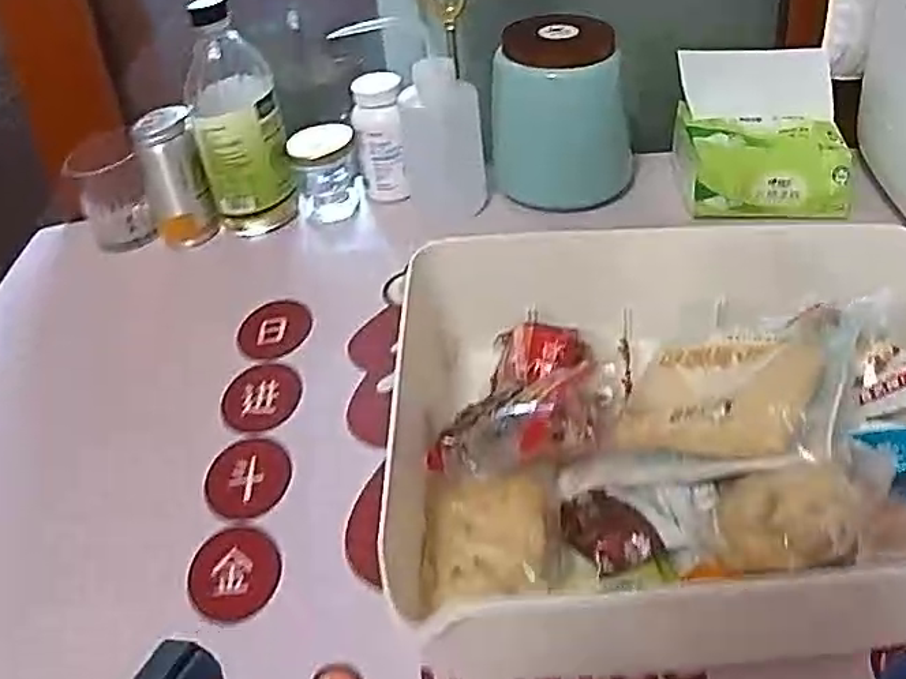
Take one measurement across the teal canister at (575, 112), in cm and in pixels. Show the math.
Actual size ≈ 10.0 cm
Edges: (493, 116), (625, 111)
Size in pixels = √((625 − 493)² + (116 − 111)²) = 132 px
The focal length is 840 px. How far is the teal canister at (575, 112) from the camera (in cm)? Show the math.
Depth = focal length × actual size / size in pixels = 840 × 10.0 / 132 = 63.6 cm
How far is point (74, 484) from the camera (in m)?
0.477
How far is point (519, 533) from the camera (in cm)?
39.9
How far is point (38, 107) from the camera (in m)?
0.605
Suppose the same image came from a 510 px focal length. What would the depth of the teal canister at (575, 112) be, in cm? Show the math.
Depth = focal length × actual size / size in pixels = 510 × 10.0 / 132 = 38.6 cm
